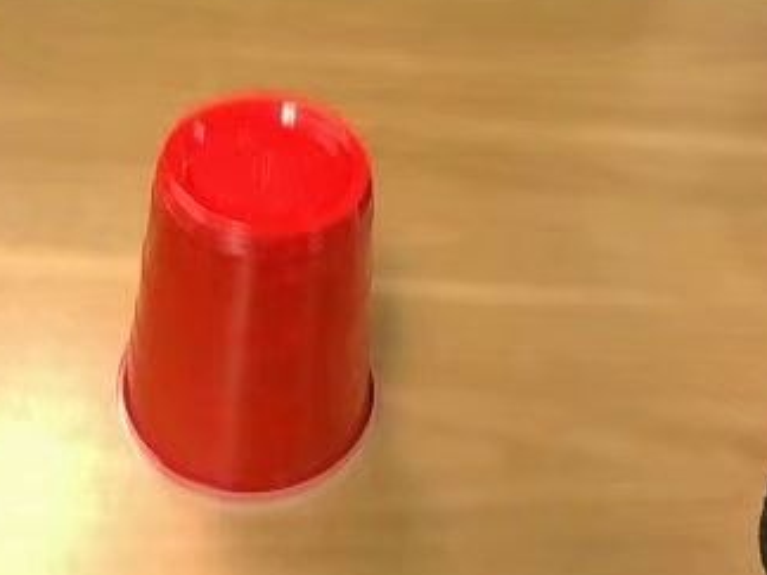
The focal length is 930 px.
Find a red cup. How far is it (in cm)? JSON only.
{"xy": [247, 365], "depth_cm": 27.7}
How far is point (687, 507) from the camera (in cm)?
32.9
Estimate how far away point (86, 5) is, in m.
0.51
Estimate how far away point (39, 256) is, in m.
0.38
